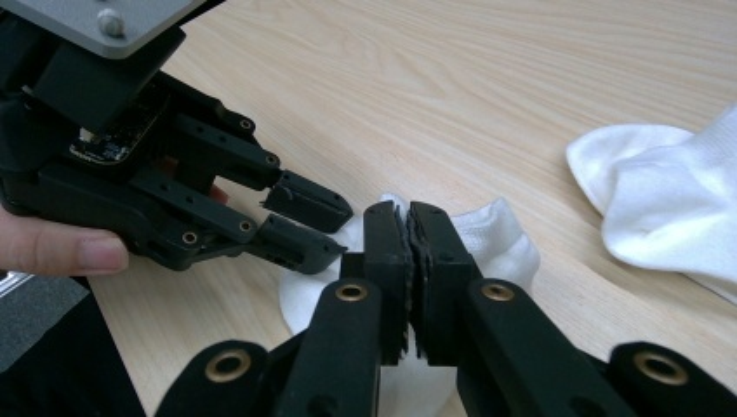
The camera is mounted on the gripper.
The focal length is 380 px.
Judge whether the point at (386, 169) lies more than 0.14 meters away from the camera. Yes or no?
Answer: yes
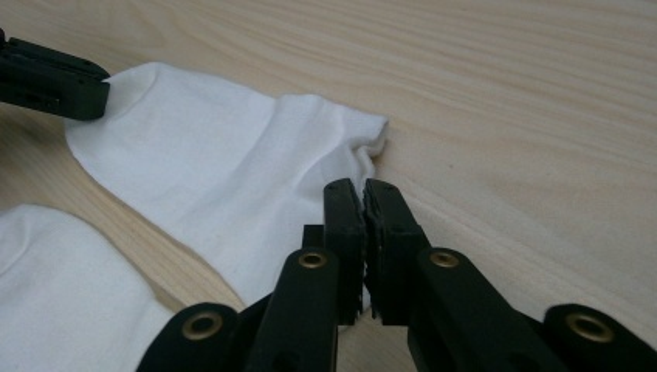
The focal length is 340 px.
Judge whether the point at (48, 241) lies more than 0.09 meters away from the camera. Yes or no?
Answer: yes
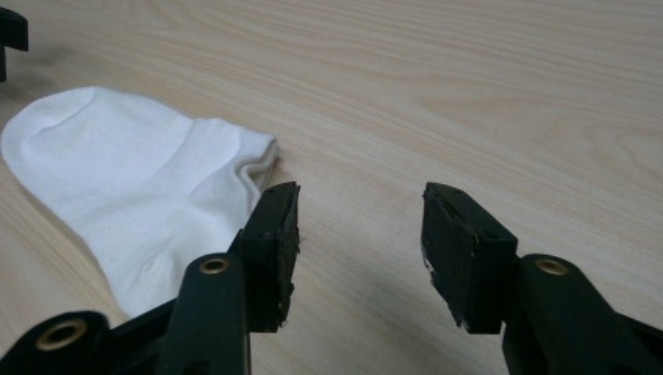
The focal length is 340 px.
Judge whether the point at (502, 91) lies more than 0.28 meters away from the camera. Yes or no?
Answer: no
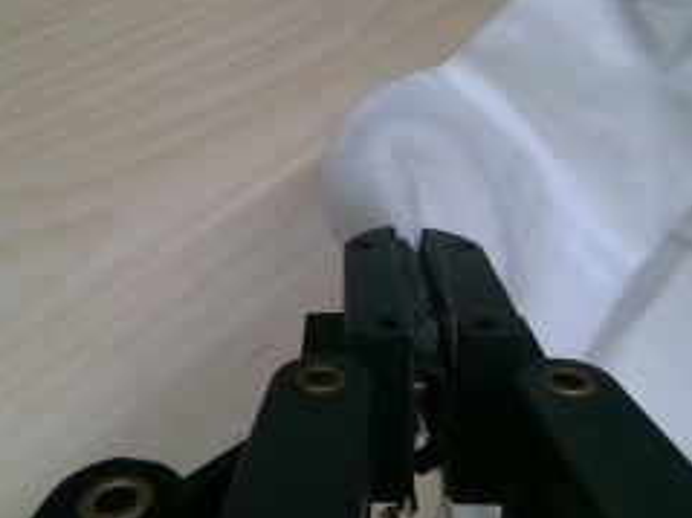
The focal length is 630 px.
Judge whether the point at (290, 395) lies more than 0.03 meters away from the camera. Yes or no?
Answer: yes
